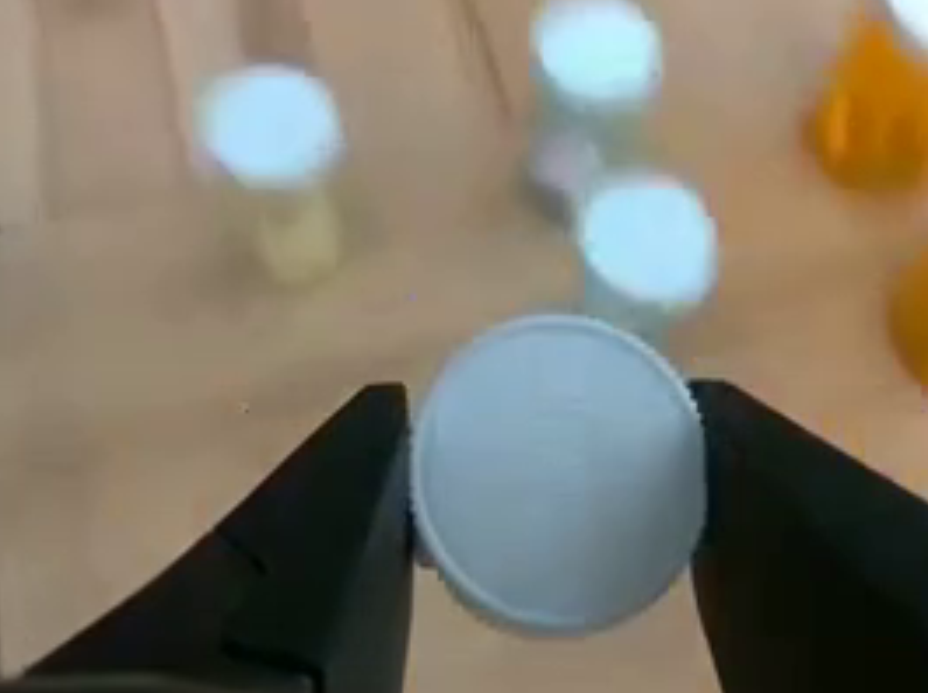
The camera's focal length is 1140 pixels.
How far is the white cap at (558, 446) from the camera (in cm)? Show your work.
Actual size ≈ 2.6 cm
Endpoints: (558, 316), (558, 631)
Size in pixels = 631 - 316 = 315 px
Depth = focal length × actual size / size in pixels = 1140 × 2.6 / 315 = 9.4 cm
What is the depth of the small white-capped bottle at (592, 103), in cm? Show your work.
Actual size ≈ 2.3 cm
Endpoints: (540, 101), (649, 106)
Size in pixels = √((649 - 540)² + (106 - 101)²) = 109 px
Depth = focal length × actual size / size in pixels = 1140 × 2.3 / 109 = 24.1 cm
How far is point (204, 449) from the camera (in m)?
0.262
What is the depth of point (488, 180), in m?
0.297
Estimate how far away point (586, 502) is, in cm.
9.4
